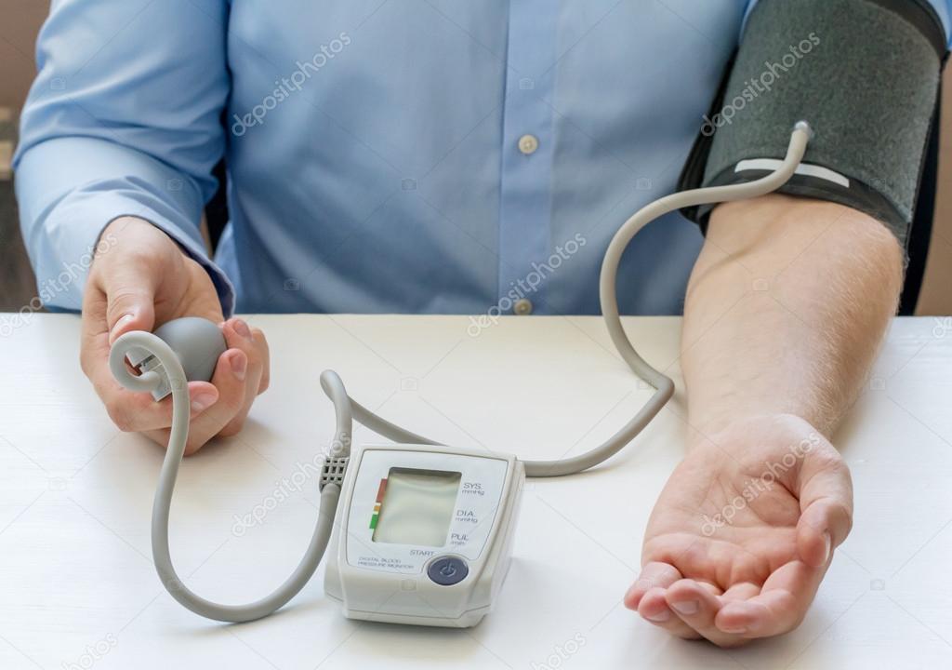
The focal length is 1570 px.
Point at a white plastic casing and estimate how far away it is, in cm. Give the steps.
Pixel: (407, 564)
Edge pixels: (333, 598), (523, 473)
Span in the image = √((523 − 333)² + (598 − 473)²) = 227 px
Real span ≈ 14.0 cm
Distance = focal length × real span ÷ span in the image = 1570 × 14.0 ÷ 227 = 96.8 cm
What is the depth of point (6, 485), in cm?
110.1
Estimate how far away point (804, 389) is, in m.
1.155
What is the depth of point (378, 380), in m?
1.249
